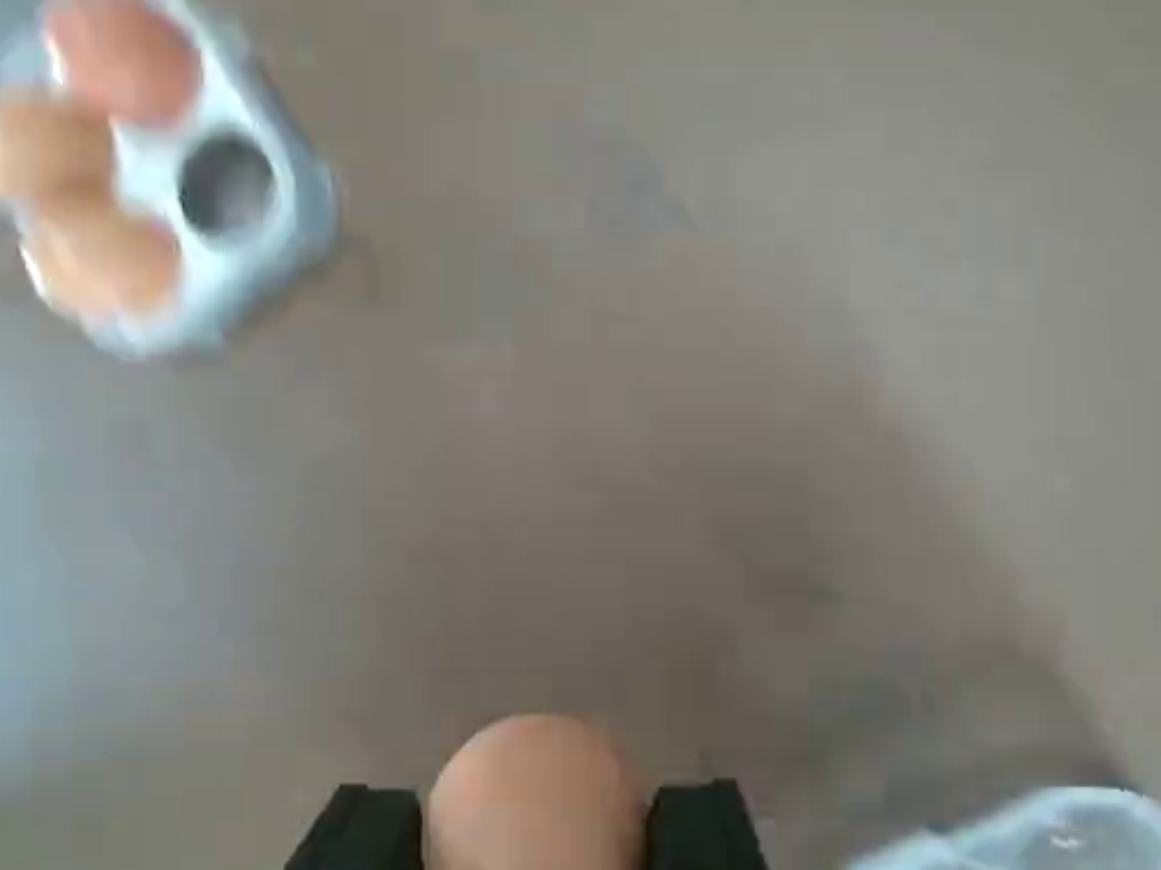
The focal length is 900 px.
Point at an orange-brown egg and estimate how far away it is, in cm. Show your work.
Position in the image: (529, 845)
Endpoints: (425, 865), (640, 865)
Span in the image = 640 - 425 = 215 px
Real span: about 3.1 cm
Distance = focal length * real span / span in the image = 900 * 3.1 / 215 = 13.0 cm
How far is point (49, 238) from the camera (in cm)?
31.2
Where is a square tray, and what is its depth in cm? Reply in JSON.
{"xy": [151, 174], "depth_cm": 31.7}
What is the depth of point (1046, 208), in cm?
27.3
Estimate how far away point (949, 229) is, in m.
0.281
